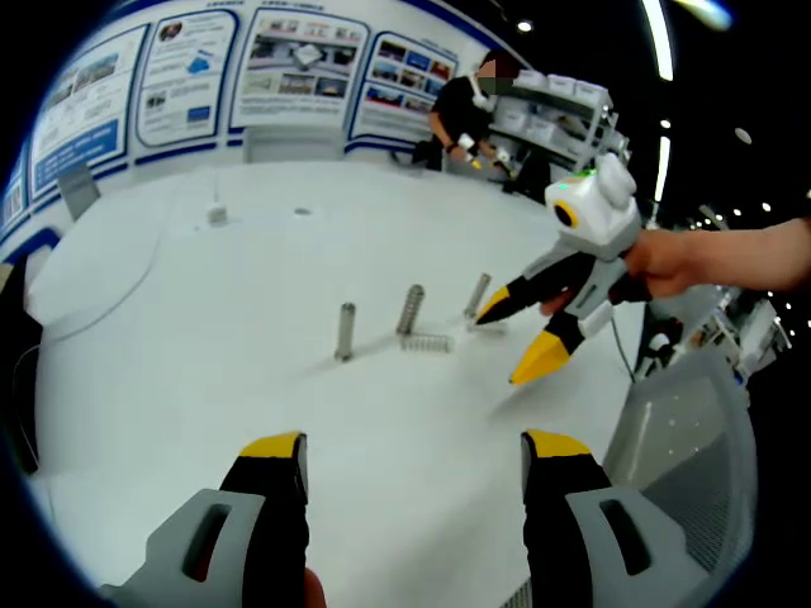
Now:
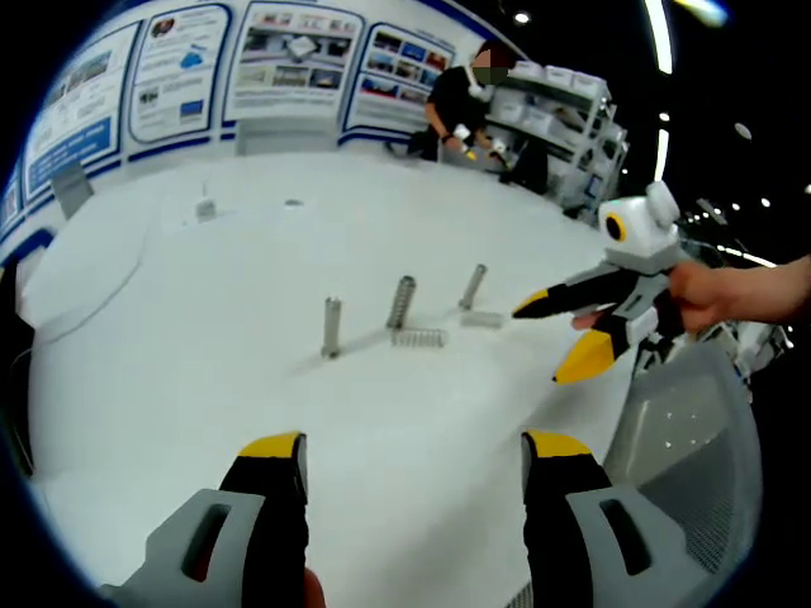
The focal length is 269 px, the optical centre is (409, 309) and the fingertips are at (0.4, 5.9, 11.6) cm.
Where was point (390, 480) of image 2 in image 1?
[398, 481]
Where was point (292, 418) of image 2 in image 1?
[299, 419]
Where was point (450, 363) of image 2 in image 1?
[456, 368]
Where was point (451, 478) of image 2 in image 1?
[458, 479]
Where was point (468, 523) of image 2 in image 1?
[471, 527]
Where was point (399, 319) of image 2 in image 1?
[408, 325]
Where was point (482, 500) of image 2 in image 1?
[484, 503]
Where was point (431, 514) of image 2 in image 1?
[436, 518]
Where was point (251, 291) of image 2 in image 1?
[263, 297]
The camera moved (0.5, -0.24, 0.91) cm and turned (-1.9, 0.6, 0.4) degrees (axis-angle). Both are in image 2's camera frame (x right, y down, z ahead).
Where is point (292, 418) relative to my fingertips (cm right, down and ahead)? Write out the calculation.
In image 1: (299, 419)
Lens distortion: too large to triangulate
Depth by eye ≈ 16.7 cm
Right of the camera ≈ -8.4 cm
Down from the camera ≈ 7.7 cm
Offset = (right, down, depth) − fingertips = (-8.4, 7.7, 16.7) − (0.4, 5.9, 11.6) = (-8.8, 1.8, 5.1) cm
Would closing now pinch that exact spot? no
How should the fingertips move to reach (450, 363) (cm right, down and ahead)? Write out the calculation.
In image 1: (456, 368)
Lens distortion: small
Corrected for the turn = (456, 368) rotated by (1.9, -0.6, -0.4) degrees = (453, 358)
Disparity in y = 358 − 363 = -5 px, too small to triangulate
Depth by eye ≈ 24.6 cm
Right of the camera = (x − centre x) × depth ÷ focal length = (450 − 409) × 24.6 ÷ 269 = 3.7 cm
Down from the camera = (y − centre y) × depth ÷ focal length = (363 − 309) × 24.6 ÷ 269 = 4.9 cm
Offset = (right, down, depth) − fingertips = (3.7, 4.9, 24.6) − (0.4, 5.9, 11.6) = (3.3, -1.0, 13.0) cm
Would closing now pinch that exact spot? no
